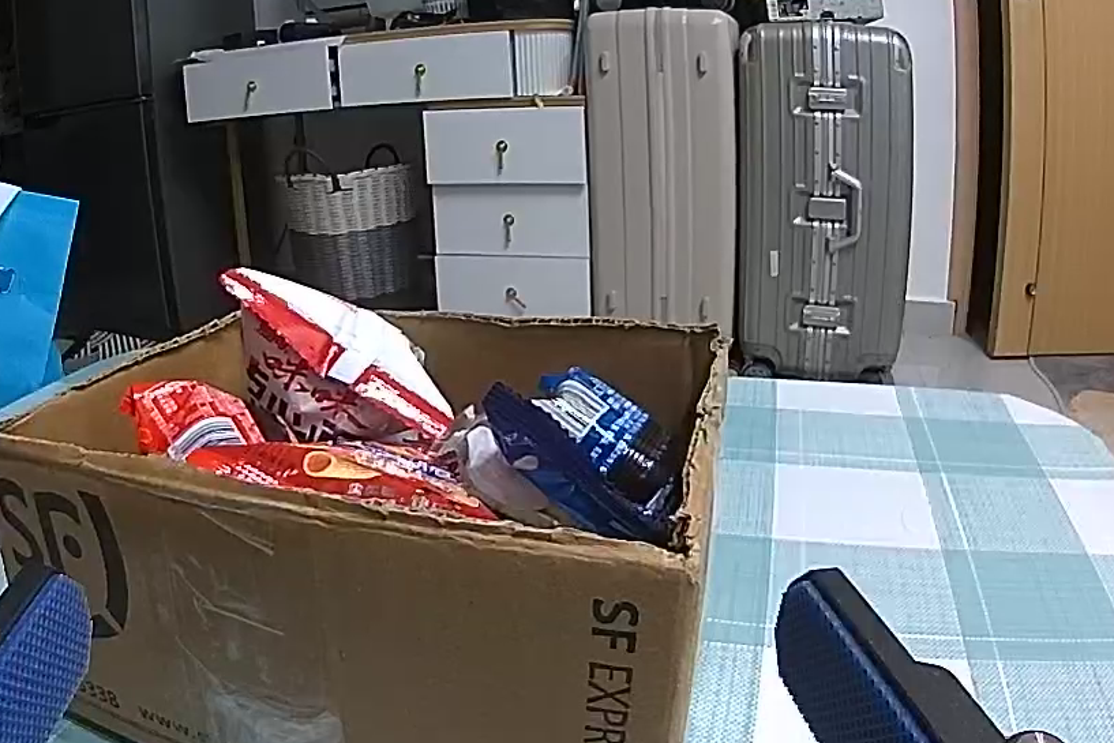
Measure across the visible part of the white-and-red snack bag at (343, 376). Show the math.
Real size ≈ 7.7 cm
Edge pixels: (243, 343), (451, 413)
Size in the image = sqrt((451 - 243)^2 + (413 - 343)^2) = 219 px
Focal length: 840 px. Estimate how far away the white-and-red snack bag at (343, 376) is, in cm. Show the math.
Distance = focal length * real size / size in the image = 840 * 7.7 / 219 = 29.5 cm
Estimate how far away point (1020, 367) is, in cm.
171.9
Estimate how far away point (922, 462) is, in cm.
38.6
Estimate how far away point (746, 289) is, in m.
1.674
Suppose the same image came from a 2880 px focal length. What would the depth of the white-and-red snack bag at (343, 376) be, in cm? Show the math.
Distance = focal length * real size / size in the image = 2880 * 7.7 / 219 = 101.3 cm
